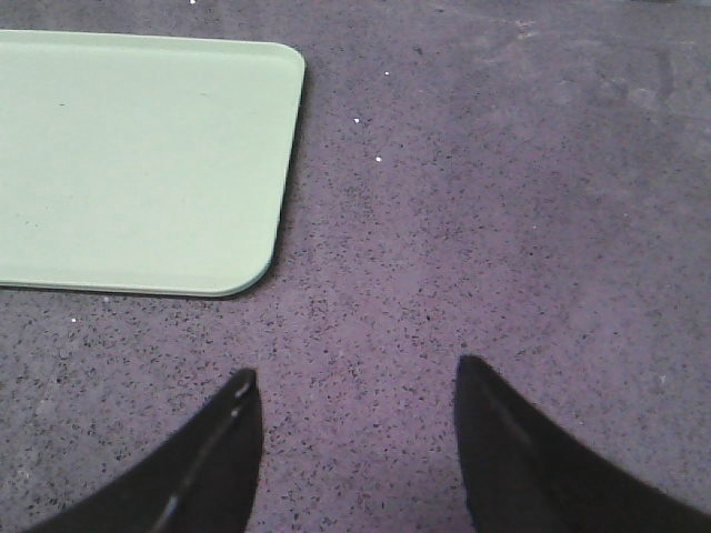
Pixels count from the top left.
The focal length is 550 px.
Input: From the camera's point of view, is the point at (686, 59) or the point at (103, 198) farther away? Answer in JSON.
Output: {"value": "point at (686, 59)"}
Input: From the camera's point of view, is the point at (227, 126) or the point at (671, 394) farther away? Answer in JSON.
Output: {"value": "point at (227, 126)"}
Input: From the camera's point of view, is the point at (567, 484) or the point at (631, 220) farther away? Answer in JSON.
Output: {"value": "point at (631, 220)"}
Input: 0.2 metres: is the point at (76, 378) farther than that from the camera? Answer in JSON.
Output: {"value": true}
